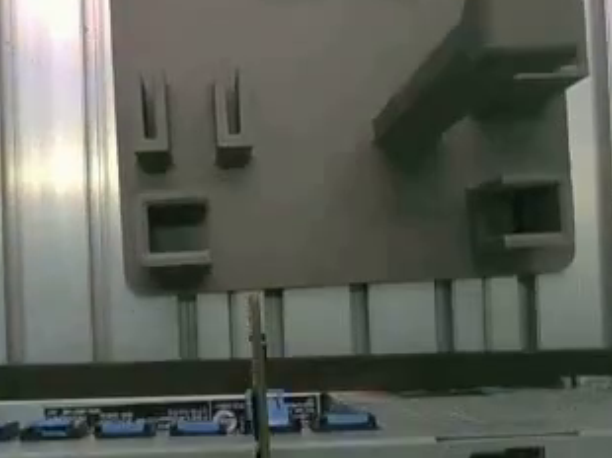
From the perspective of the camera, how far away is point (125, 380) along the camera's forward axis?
333mm

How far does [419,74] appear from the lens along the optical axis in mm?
299

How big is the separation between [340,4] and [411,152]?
0.07 metres

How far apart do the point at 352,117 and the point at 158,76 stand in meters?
0.09

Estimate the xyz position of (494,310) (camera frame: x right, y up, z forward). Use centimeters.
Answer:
(8.7, -3.9, 37.3)

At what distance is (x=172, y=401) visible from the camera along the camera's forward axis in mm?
332

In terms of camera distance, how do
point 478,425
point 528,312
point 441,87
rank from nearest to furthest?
point 478,425
point 441,87
point 528,312

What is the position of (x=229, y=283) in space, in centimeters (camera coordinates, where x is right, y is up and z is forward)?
(-3.5, -2.5, 35.3)

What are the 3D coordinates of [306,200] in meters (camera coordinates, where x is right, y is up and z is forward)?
(0.000, 0.012, 0.362)

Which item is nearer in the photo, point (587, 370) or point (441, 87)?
point (441, 87)

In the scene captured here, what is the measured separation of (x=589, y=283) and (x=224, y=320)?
172 mm

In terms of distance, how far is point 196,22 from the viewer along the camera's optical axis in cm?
36.5

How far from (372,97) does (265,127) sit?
0.05 m

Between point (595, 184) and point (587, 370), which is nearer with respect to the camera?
point (587, 370)

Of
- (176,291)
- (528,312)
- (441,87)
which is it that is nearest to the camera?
(441,87)

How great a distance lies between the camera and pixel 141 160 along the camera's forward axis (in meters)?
0.34

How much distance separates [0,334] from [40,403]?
40 mm

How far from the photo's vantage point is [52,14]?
14.37 inches

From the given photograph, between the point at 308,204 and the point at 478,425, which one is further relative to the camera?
the point at 308,204

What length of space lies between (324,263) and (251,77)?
0.09 metres

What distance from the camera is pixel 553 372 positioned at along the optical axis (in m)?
0.35

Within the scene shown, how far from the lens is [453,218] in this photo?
36.9 cm

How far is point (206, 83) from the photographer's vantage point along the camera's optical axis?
1.185 feet
